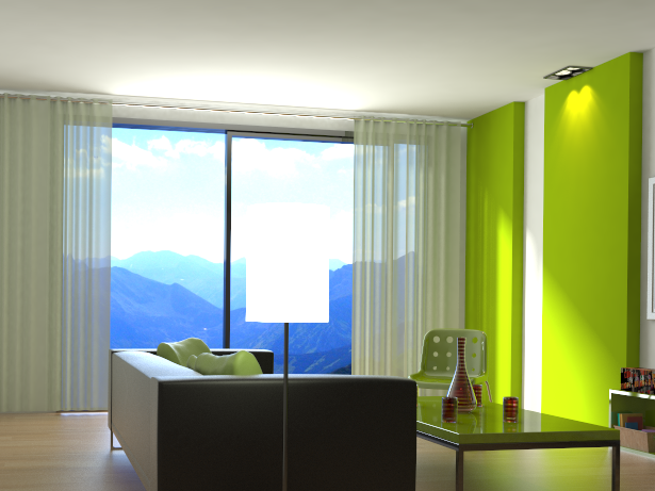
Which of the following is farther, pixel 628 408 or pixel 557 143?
pixel 557 143

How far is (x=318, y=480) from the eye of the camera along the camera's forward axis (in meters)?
3.51

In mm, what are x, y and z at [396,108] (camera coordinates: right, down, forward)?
(596, -1187, 8340)

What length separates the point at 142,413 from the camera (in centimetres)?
392

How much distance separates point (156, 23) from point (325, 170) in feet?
28.9

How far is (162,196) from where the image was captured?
14.2 metres

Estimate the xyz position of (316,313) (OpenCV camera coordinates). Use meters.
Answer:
(-0.04, 0.23, 3.17)

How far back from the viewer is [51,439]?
6.13 metres

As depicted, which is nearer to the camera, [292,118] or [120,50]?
[120,50]

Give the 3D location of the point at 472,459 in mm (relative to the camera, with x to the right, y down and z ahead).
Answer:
(863, 1276, 5608)

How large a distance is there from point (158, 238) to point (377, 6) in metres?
9.14

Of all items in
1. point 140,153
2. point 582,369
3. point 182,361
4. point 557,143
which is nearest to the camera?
point 182,361

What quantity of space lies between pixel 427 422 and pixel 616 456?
0.87m

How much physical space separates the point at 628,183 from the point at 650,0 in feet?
4.60

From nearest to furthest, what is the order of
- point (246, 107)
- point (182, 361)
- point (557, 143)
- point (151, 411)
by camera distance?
point (151, 411), point (182, 361), point (557, 143), point (246, 107)

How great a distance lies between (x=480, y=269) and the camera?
854cm

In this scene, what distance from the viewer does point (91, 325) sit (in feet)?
25.1

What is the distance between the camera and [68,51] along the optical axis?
6507 millimetres

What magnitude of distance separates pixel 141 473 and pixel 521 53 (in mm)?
4085

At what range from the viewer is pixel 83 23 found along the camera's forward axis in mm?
5880

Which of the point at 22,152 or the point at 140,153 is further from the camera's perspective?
the point at 140,153

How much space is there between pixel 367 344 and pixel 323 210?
527 cm

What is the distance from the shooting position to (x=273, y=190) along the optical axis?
575 inches
